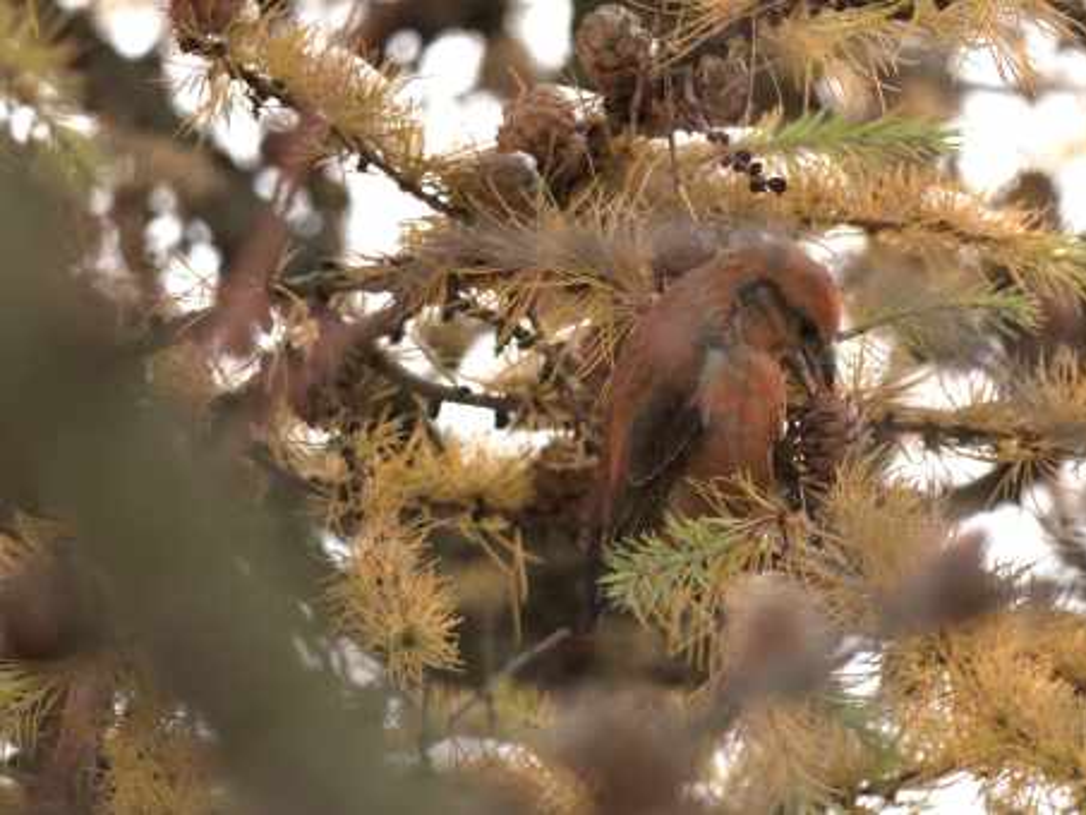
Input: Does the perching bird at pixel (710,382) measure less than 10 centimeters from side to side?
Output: yes
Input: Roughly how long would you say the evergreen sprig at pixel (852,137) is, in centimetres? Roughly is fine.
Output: 7 centimeters
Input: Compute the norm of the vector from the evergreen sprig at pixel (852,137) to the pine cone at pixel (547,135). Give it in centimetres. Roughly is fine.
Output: 10 centimeters
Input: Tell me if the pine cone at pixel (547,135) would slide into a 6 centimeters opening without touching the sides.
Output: yes
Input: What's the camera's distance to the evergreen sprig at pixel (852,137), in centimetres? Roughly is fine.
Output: 94 centimeters
